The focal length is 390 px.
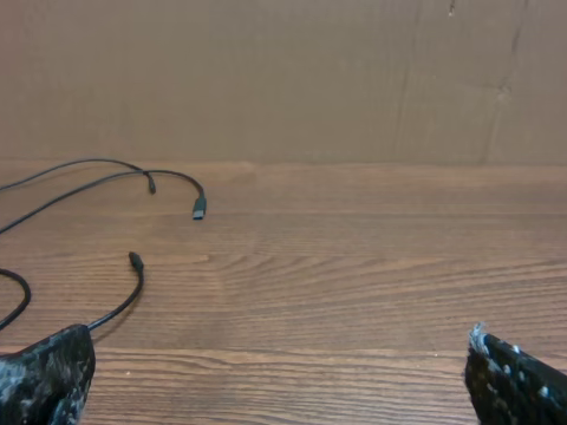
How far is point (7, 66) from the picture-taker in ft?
1.824

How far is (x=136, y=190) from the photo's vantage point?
1.757 ft

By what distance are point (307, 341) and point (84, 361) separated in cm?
23.6

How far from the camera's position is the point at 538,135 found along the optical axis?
0.587m

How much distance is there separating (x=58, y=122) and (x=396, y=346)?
583 mm

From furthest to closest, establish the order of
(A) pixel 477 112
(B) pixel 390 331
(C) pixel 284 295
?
1. (A) pixel 477 112
2. (C) pixel 284 295
3. (B) pixel 390 331

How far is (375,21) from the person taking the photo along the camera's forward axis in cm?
51.9

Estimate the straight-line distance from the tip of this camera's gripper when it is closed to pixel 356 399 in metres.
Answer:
0.200

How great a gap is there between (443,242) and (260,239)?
0.675 ft

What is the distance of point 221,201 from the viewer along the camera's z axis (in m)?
0.509

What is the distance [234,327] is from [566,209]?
45.6cm

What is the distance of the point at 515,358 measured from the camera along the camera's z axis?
0.077 m

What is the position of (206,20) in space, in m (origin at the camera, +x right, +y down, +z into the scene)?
(-0.105, -0.261, 0.521)

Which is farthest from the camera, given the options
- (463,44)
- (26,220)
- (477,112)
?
(477,112)

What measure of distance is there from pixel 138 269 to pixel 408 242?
288 mm

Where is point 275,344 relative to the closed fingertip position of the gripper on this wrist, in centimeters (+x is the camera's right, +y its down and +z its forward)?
(-0.6, 7.1, 20.9)

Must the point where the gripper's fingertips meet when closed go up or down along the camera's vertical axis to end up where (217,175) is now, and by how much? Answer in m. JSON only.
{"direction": "up", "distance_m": 0.090}

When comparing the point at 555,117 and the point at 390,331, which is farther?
the point at 555,117

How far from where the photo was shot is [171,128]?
0.596 metres

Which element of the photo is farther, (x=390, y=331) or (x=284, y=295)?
(x=284, y=295)

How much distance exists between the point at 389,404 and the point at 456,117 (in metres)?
0.461

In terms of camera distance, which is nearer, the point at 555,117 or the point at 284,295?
the point at 284,295

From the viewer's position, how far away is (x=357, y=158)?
613mm

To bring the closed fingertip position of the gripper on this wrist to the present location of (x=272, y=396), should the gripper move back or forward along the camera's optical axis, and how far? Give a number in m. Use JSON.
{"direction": "forward", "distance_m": 0.170}

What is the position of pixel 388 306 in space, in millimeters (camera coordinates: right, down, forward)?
(93, 84, 342)

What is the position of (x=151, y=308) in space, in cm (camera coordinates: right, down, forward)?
(-11.6, 8.5, 33.7)

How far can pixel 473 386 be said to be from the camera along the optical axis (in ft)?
0.302
